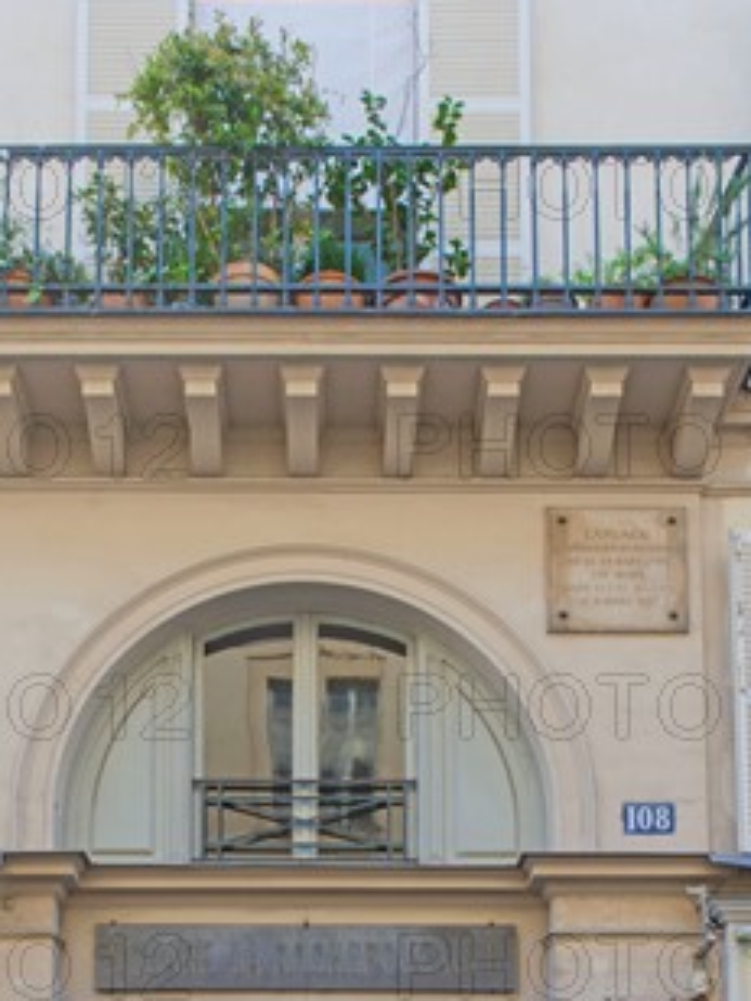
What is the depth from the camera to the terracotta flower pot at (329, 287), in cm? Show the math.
Edges: (295, 294), (364, 294)
True size across the view ≈ 34.8 cm
Size in pixels = 364 - 295 = 69 px
Focal length ≈ 2270 px
Distance = focal length × true size / size in pixels = 2270 × 34.8 / 69 = 1144.9 cm
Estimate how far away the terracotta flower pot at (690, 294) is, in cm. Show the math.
Edges: (651, 298), (722, 300)
True size across the view ≈ 36.0 cm
Size in pixels = √((722 - 651)² + (300 - 298)²) = 71 px
Distance = focal length × true size / size in pixels = 2270 × 36.0 / 71 = 1151.0 cm
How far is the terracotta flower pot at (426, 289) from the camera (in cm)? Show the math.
Edges: (384, 294), (460, 294)
True size across the view ≈ 38.5 cm
Size in pixels = 460 - 384 = 76 px
Distance = focal length × true size / size in pixels = 2270 × 38.5 / 76 = 1149.9 cm
